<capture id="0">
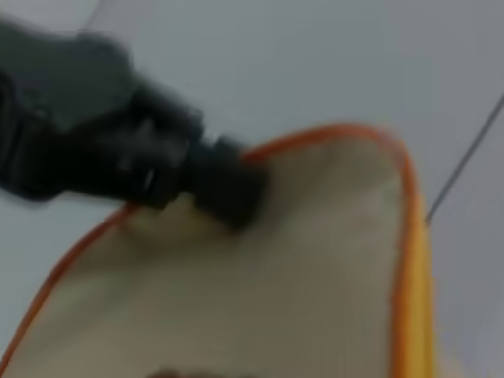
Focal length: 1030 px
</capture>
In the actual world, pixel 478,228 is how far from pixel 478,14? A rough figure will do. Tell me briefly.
~0.16 m
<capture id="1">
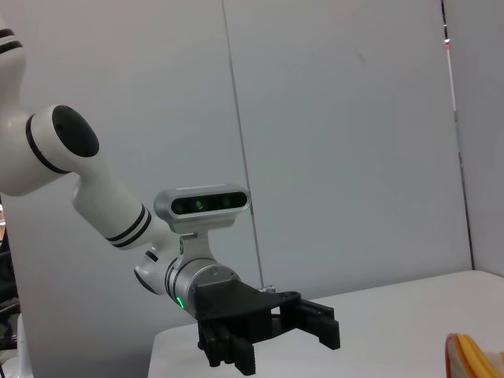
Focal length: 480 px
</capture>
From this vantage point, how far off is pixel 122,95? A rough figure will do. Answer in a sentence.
It's about 0.80 m away.
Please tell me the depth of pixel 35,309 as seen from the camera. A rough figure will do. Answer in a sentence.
I'd estimate 0.79 m.
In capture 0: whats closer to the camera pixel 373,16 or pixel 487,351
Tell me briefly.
Going with pixel 487,351.
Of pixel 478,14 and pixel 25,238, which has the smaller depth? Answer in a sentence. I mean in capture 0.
Pixel 478,14 is closest.
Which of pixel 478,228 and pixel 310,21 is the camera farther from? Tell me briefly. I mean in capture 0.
pixel 310,21
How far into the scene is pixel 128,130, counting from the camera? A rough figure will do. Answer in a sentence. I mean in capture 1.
I'd say 0.80 m.
